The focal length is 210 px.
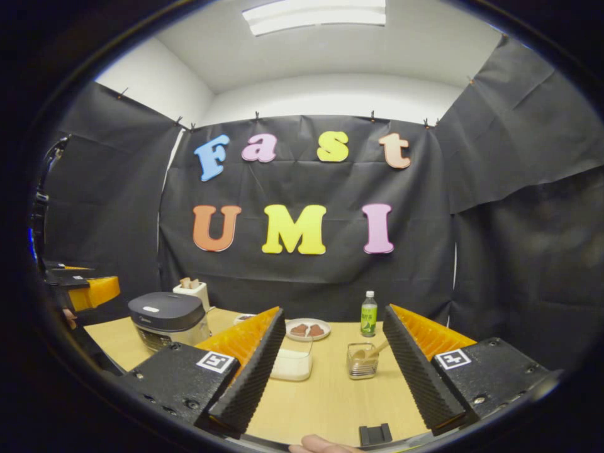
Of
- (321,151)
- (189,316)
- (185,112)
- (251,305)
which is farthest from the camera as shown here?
(185,112)

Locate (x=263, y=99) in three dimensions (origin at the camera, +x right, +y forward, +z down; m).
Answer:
(-0.441, 1.639, -1.465)

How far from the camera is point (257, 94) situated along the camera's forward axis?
167.8cm

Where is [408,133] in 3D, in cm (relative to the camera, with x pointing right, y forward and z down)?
(66.4, 104.7, -69.8)

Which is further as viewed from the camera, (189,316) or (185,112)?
(185,112)

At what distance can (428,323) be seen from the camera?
9.2 cm

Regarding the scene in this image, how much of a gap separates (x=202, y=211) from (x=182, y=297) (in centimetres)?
71.4

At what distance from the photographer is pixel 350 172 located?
1099 millimetres

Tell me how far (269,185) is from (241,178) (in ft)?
0.622

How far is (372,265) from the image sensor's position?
3.243 ft

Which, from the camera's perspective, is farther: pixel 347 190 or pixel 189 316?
pixel 347 190

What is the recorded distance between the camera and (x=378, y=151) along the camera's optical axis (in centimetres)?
107.4

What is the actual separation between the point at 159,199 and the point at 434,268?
171.5 cm

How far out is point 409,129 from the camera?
3.437ft

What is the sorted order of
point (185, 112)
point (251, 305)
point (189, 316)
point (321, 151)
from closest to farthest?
point (189, 316)
point (251, 305)
point (321, 151)
point (185, 112)

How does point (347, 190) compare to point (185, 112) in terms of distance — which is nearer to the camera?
point (347, 190)

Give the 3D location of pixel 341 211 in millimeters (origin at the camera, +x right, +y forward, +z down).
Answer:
(216, 1078, -96)

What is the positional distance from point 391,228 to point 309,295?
23.26 inches

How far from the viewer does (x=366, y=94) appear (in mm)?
1400

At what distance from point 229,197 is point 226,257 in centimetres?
39.0

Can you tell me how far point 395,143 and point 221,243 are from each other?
1.237 meters

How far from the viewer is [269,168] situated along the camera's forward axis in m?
1.133

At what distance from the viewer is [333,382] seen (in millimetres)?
362
